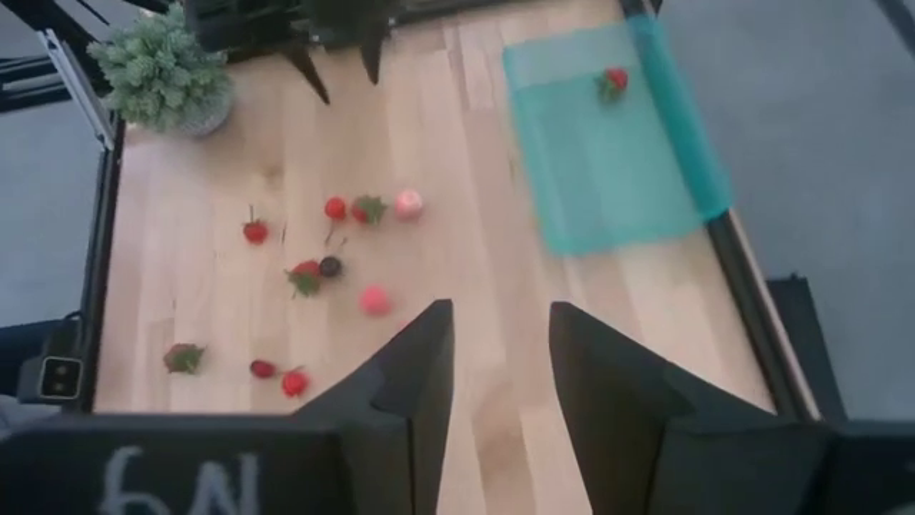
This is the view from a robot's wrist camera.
the potted plant at <169, 80> range from camera:
524 mm
the teal container at <626, 179> width across:
193 mm
the teal container at <626, 179> z distance from camera:
539 mm
the red strawberry at <335, 208> / the potted plant at <169, 80> distance:
234 mm
